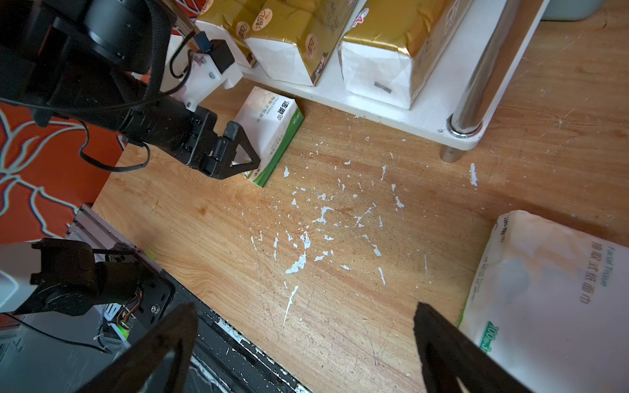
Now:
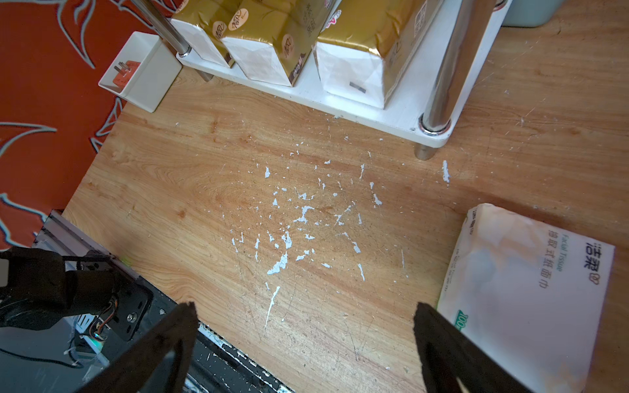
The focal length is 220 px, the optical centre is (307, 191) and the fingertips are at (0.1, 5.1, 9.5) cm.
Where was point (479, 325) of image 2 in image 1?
[511, 339]
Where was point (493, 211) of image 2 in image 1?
[528, 218]
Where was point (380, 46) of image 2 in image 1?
[409, 44]
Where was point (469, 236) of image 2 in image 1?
[500, 244]
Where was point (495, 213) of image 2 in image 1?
[530, 220]
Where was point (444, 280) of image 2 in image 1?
[471, 289]
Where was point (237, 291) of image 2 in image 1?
[255, 288]
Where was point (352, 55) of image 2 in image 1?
[379, 55]
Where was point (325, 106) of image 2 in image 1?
[347, 106]
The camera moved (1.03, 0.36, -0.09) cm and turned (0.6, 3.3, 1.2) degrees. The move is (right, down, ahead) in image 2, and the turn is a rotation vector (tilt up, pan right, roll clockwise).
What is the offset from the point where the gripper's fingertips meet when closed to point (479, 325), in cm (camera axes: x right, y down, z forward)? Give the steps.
Match in image 1: (511, 339)
Lens distortion: small
With the camera's turn undone = (511, 339) rotated by (-0.6, -3.3, -1.2) degrees = (493, 331)
Parallax in x = 493 − 479 = 14 px
Pixels from centre = 493 − 307 = 186 px
Depth = (focal length × move right − pixels from centre × move ahead) ÷ parallax = (220 × 1.03 − 186 × (-0.09)) ÷ 14 = (226.6 − (-16.74)) ÷ 14 = 243.34 ÷ 14 = 17.4 cm
Right of the camera ≈ 13.6 cm
Down from the camera ≈ 9.9 cm
From the fingertips = (right, down, depth) − fingertips = (13.6, 9.9, 17.4) − (0.1, 5.1, 9.5) = (13.5, 4.8, 7.9) cm
Between the fingers? no
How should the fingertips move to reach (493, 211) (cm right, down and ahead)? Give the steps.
Match in image 1: (528, 218)
Lens distortion: small
With the camera's turn undone = (528, 218) rotated by (-0.6, -3.3, -1.2) degrees = (505, 215)
Parallax in x = 505 − 493 = 12 px
Pixels from centre = 505 − 307 = 198 px
Depth = (focal length × move right − pixels from centre × move ahead) ÷ parallax = (220 × 1.03 − 198 × (-0.09)) ÷ 12 = (226.6 − (-17.82)) ÷ 12 = 244.42 ÷ 12 = 20.4 cm
Right of the camera ≈ 17.3 cm
Down from the camera ≈ 1.7 cm
From the fingertips = (right, down, depth) − fingertips = (17.3, 1.7, 20.4) − (0.1, 5.1, 9.5) = (17.2, -3.4, 10.9) cm
Between the fingers? no
